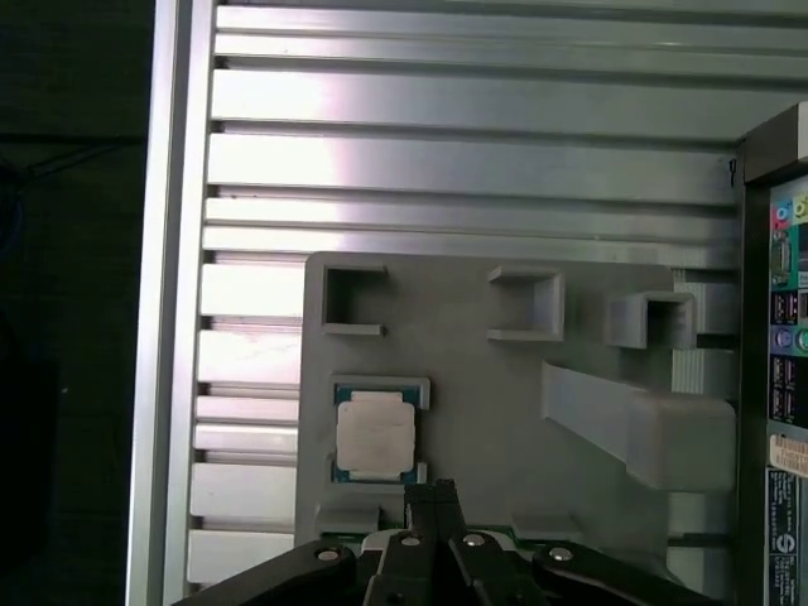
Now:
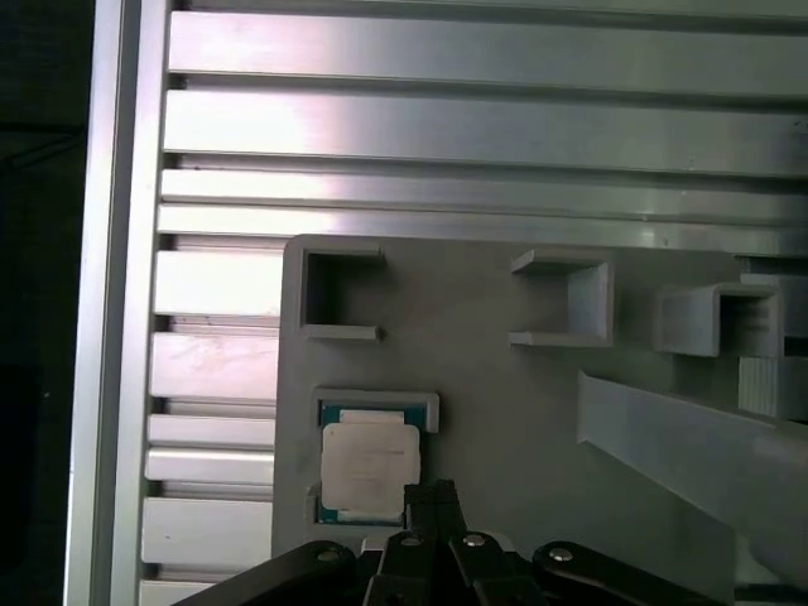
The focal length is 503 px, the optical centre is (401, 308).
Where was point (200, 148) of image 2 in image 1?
[237, 181]
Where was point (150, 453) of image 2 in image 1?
[197, 428]
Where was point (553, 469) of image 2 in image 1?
[522, 439]
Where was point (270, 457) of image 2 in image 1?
[295, 430]
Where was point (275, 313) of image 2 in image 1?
[299, 314]
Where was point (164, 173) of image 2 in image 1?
[208, 201]
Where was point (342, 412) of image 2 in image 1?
[353, 393]
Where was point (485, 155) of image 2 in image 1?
[468, 187]
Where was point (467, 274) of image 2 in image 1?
[453, 283]
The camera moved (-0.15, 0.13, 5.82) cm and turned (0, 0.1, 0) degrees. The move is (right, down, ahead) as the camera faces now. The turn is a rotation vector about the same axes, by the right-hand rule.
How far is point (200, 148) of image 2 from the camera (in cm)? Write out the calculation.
In image 1: (237, 181)
Lens distortion: small
With the camera's turn undone = (237, 181) rotated by (0, -0.1, 0) degrees = (236, 181)
Parallax in x = 236 - 200 = 36 px
Pixels from centre = 236 - 401 = -165 px
Depth = (focal length * move right - pixels from centre * move ahead) / parallax = (503 * (-0.15) - (-165) * 5.82) / 36 = (-75.45 - (-960.3)) / 36 = 884.85 / 36 = 24.6 cm
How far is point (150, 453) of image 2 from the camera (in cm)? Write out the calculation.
In image 1: (197, 428)
Lens distortion: small
With the camera's turn undone = (197, 428) rotated by (0, -0.1, 0) degrees = (196, 428)
Parallax in x = 196 - 150 = 46 px
Pixels from centre = 196 - 401 = -205 px
Depth = (focal length * move right - pixels from centre * move ahead) / parallax = (503 * (-0.15) - (-205) * 5.82) / 46 = (-75.45 - (-1193.1)) / 46 = 1117.65 / 46 = 24.3 cm
